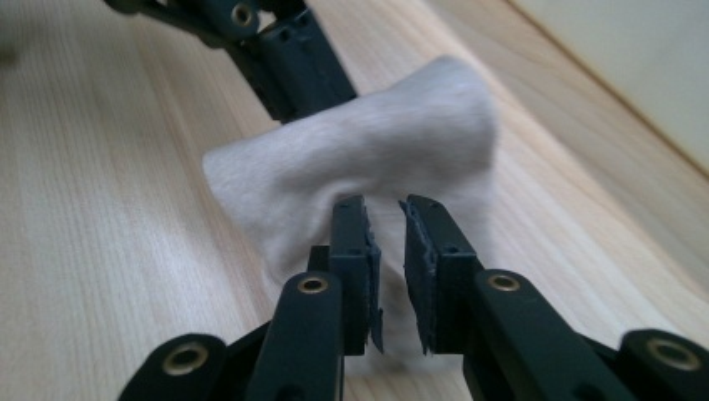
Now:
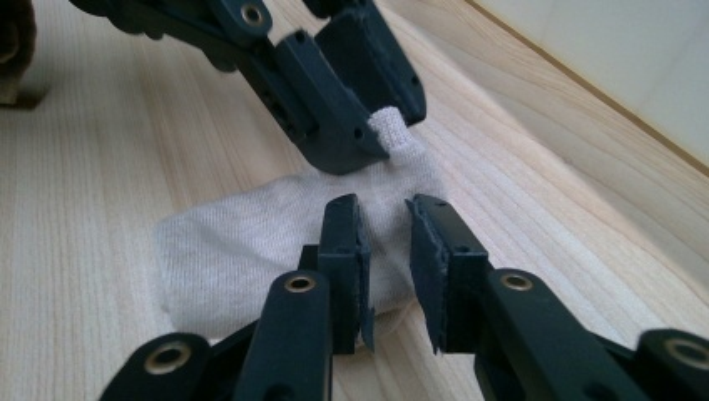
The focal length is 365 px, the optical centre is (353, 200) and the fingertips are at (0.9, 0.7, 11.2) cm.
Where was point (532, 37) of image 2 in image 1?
[532, 14]
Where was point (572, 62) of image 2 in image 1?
[569, 42]
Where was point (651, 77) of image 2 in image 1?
[640, 64]
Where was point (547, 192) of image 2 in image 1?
[542, 169]
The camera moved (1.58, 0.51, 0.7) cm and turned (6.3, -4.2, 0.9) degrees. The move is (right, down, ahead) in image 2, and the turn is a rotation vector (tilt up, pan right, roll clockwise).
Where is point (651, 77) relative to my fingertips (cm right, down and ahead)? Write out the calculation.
In image 1: (640, 64)
Lens distortion: small, but there's too little parallax to triangulate reliably
Estimated depth ≈ 14.2 cm
Right of the camera = (x - centre x) · depth / focal length = (651 - 353) · 14.2 / 365 = 11.6 cm
Down from the camera = (y - centre y) · depth / focal length = (77 - 200) · 14.2 / 365 = -4.8 cm
Offset = (right, down, depth) - fingertips = (11.6, -4.8, 14.2) - (0.9, 0.7, 11.2) = (10.7, -5.5, 3.0) cm
Would closing now pinch that exact spot? no
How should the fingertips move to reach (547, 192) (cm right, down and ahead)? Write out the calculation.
In image 1: (542, 169)
Lens distortion: small
Without the rotation = (542, 169) rotated by (-6.3, 4.2, -0.9) degrees = (576, 205)
Disparity in x = 576 - 547 = 29 px
Pixels from centre = 576 - 353 = 223 px
Depth = (focal length · move right - pixels from centre · move ahead) / disparity = (365 · 1.58 - 223 · 0.7) / 29 = (576.7 - 156.1) / 29 = 420.6 / 29 = 14.5 cm
Right of the camera = (x - centre x) · depth / focal length = (547 - 353) · 14.5 / 365 = 7.7 cm
Down from the camera = (y - centre y) · depth / focal length = (192 - 200) · 14.5 / 365 = -0.3 cm
Offset = (right, down, depth) - fingertips = (7.7, -0.3, 14.5) - (0.9, 0.7, 11.2) = (6.8, -1.0, 3.3) cm
Would closing now pinch that exact spot? no
